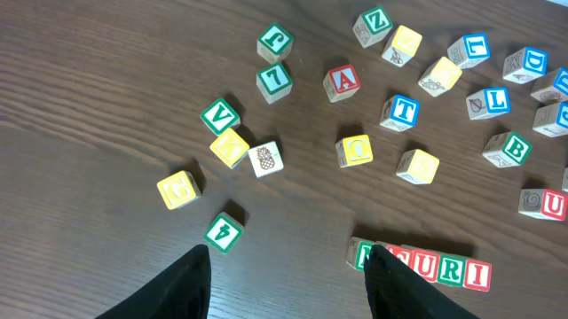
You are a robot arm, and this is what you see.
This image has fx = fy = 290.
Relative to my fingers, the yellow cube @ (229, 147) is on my left.
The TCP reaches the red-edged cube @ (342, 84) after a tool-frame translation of 6.2 cm right, 0.7 cm up and 25.1 cm forward.
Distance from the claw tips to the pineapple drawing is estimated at 20.9 cm.
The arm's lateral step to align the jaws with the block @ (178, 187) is 10.7 cm left.
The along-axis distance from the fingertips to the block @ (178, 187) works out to 17.5 cm.
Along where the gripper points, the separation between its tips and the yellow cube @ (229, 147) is 20.2 cm.
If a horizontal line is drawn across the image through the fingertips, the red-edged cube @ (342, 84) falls above it.
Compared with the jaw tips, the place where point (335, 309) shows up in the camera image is lower.
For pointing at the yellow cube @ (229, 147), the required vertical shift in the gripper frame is down.
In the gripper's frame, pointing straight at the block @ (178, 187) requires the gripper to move down.
